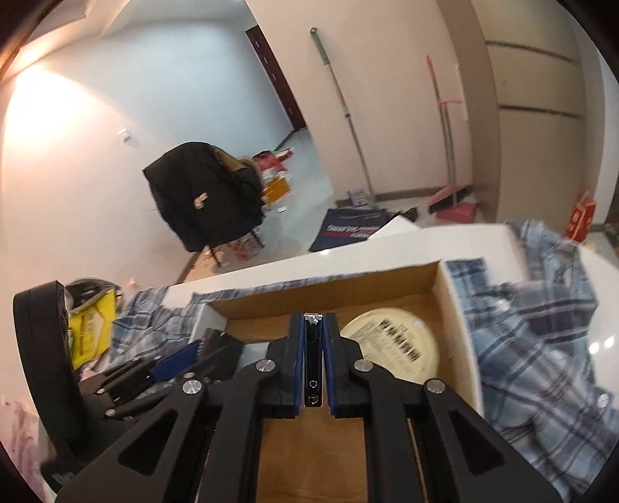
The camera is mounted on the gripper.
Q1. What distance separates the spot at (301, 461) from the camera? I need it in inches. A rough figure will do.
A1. 5 in

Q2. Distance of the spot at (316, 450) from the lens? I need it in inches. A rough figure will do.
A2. 6 in

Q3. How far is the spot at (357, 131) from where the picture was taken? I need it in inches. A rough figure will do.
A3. 47 in

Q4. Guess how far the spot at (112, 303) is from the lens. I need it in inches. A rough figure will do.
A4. 16 in

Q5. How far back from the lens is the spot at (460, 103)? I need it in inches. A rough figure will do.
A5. 34 in

